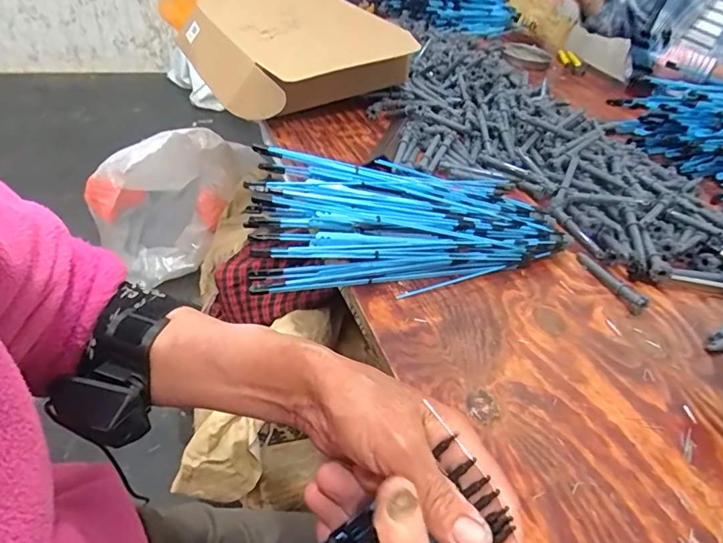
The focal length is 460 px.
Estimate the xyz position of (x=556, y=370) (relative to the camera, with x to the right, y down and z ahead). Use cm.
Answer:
(17.9, 9.1, 42.7)

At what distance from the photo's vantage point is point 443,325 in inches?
17.71

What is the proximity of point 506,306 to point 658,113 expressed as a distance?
59.9 centimetres

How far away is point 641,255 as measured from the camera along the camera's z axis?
55.9 centimetres

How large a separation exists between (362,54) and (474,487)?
81.0cm

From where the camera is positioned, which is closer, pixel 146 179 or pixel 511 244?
pixel 511 244

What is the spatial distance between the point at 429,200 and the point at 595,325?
0.721 ft

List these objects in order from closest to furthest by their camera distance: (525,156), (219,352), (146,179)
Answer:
(219,352), (525,156), (146,179)

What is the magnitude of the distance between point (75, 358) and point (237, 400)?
116 mm

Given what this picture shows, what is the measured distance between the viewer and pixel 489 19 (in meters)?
1.507

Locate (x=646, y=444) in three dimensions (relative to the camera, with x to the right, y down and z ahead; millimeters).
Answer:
(235, 142, 383)

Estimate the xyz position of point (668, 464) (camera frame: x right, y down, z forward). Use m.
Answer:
(0.245, 0.154, 0.372)

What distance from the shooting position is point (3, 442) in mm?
216

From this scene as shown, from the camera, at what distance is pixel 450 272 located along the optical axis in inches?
20.03

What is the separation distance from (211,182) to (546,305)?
47.08 inches

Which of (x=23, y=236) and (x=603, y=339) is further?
(x=603, y=339)

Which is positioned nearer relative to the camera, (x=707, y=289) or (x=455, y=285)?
(x=455, y=285)

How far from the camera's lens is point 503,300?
490 mm

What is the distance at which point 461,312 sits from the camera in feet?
1.537

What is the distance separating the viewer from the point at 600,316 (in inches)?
19.35

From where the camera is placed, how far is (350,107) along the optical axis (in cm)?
83.0

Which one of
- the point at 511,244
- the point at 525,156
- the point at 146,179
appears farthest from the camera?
the point at 146,179

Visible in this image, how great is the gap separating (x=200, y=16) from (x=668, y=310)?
2.952 ft
